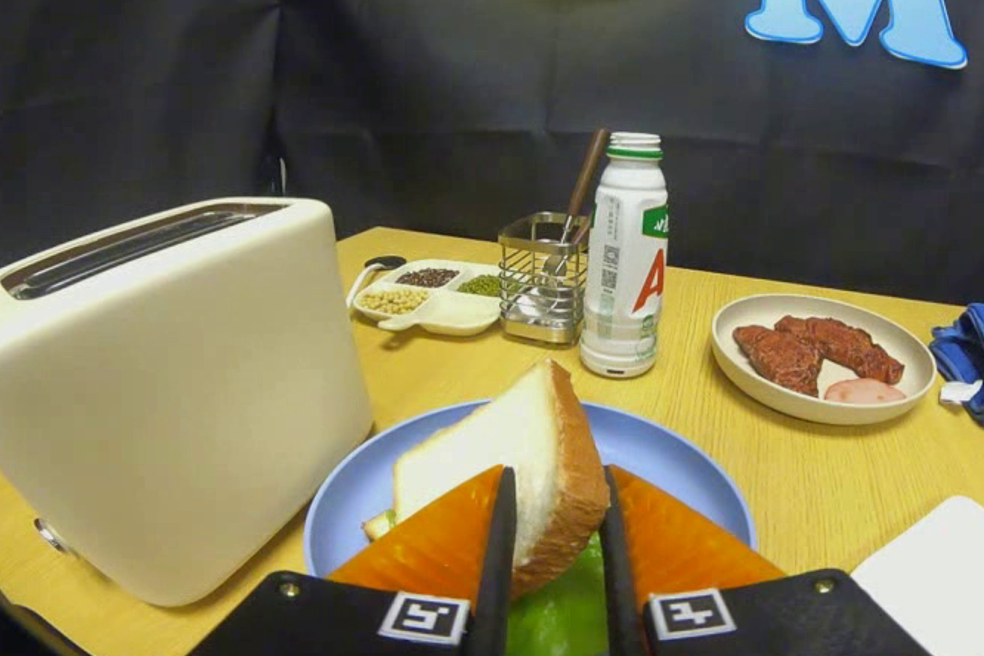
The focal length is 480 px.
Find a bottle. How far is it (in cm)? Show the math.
Location: (630, 256)
Edges: (589, 251), (665, 259)
Size in pixels = √((665 − 589)² + (259 − 251)²) = 76 px
Real size ≈ 5.5 cm
Distance from the camera = focal length × real size ÷ size in pixels = 480 × 5.5 ÷ 76 = 34.7 cm
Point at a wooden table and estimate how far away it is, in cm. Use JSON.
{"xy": [859, 485], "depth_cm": 22.7}
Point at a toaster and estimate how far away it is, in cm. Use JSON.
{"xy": [163, 381], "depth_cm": 11.6}
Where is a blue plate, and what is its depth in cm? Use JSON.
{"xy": [680, 463], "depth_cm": 23.7}
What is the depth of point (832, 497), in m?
0.221
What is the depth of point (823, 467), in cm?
24.9
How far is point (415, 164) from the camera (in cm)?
71.8
